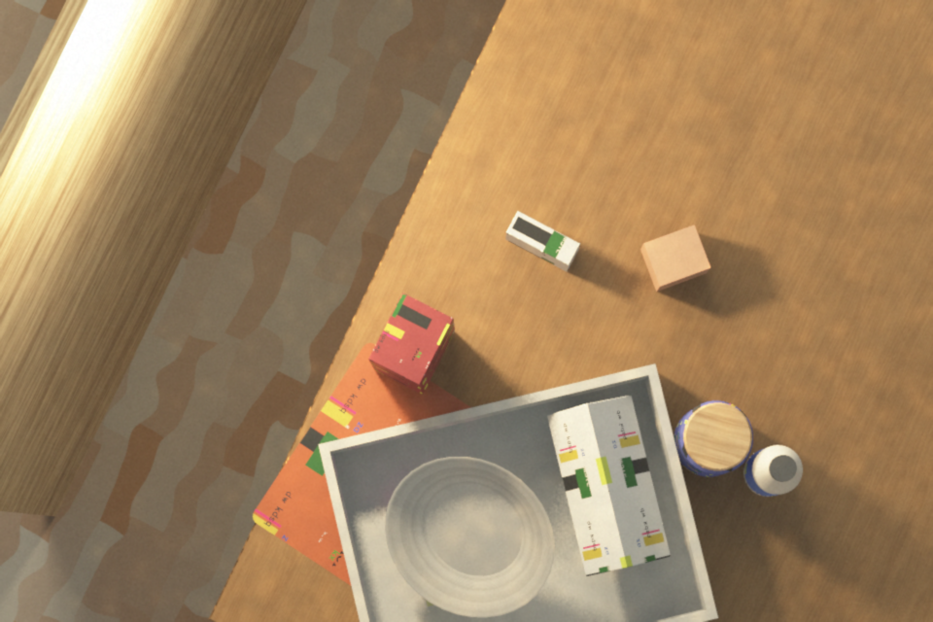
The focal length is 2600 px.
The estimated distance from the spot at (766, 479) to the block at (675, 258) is one foot.
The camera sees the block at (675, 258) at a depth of ten feet.
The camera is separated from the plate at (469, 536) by ten feet.
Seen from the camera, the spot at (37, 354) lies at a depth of ten feet.
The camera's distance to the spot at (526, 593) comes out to ten feet.
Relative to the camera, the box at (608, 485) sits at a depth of ten feet.
